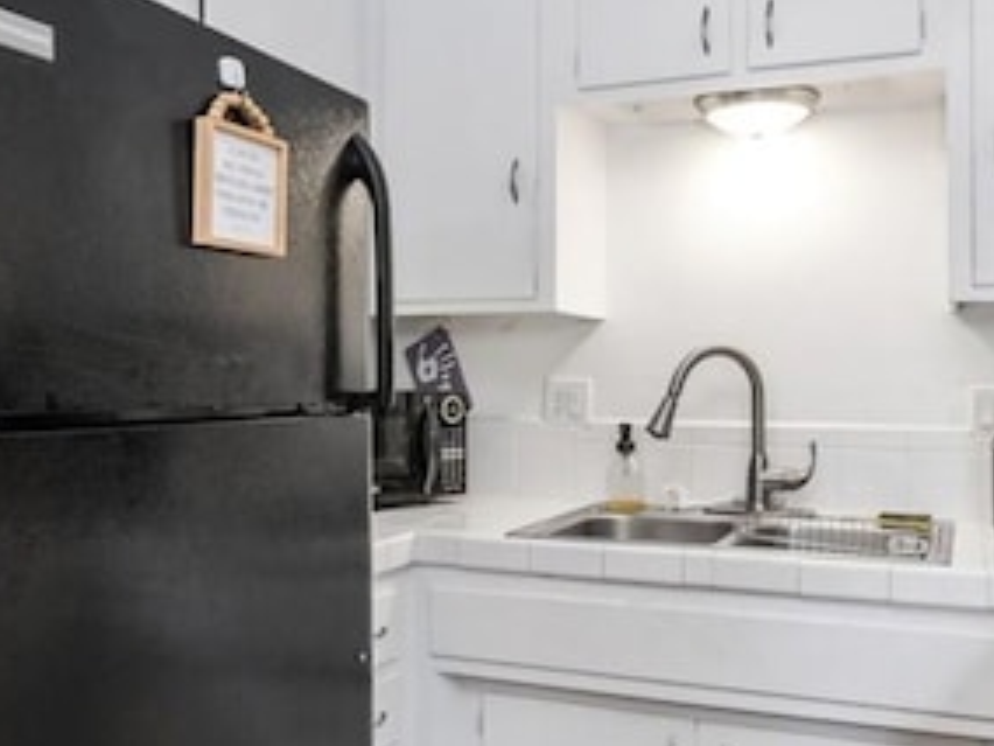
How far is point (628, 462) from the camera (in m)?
2.367
